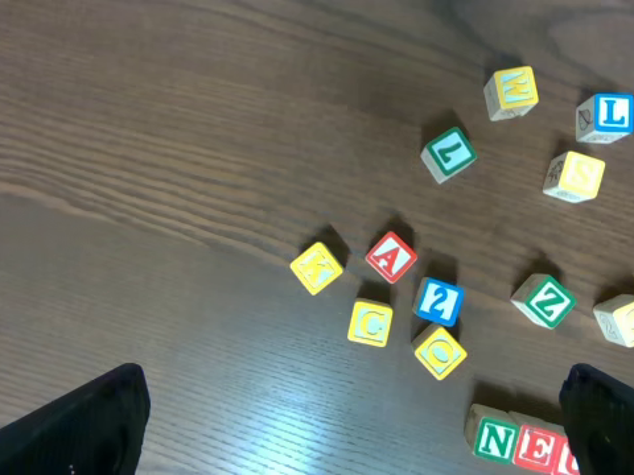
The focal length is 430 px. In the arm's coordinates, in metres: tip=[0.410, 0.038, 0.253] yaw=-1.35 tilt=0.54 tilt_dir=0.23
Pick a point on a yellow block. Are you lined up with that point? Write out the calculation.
Yellow block: at (371, 317)
Spot straight below the gripper: (350, 306)
Offset right in the image ≈ 0.016 m
Offset up in the image ≈ -0.006 m
Image right, in the arm's axes = (cos(yaw), sin(yaw)) = (cos(-1.35), sin(-1.35)) = (0.219, -0.976)
Image up, in the arm's axes = (-sin(yaw), cos(yaw)) = (0.976, 0.219)
Move = offset right × image right + offset up × image up = 0.016 × (0.219, -0.976) + (-0.006) × (0.976, 0.219) = (-0.002, -0.017) m
Target = tip + move = (0.410, 0.038) + (-0.002, -0.017) = (0.408, 0.021) m
Length of the move = √((-0.002)² + (-0.017)²) = 0.017 m
Lined up (within 0.02 m)? 0.017 < 0.02, so yes
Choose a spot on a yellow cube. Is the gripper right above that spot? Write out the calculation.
Yellow cube: at (316, 268)
Spot straight below the gripper: (350, 306)
Offset right in the image ≈ -0.026 m
Offset up in the image ≈ 0.030 m
Image right, in the arm's axes = (cos(yaw), sin(yaw)) = (cos(-1.35), sin(-1.35)) = (0.219, -0.976)
Image up, in the arm's axes = (-sin(yaw), cos(yaw)) = (0.976, 0.219)
Move = offset right × image right + offset up × image up = -0.026 × (0.219, -0.976) + 0.030 × (0.976, 0.219) = (0.024, 0.032) m
Target = tip + move = (0.410, 0.038) + (0.024, 0.032) = (0.434, 0.070) m
Length of the move = √(0.024² + 0.032²) = 0.040 m
Lined up (within 0.02 m)? 0.040 ≥ 0.02, so no
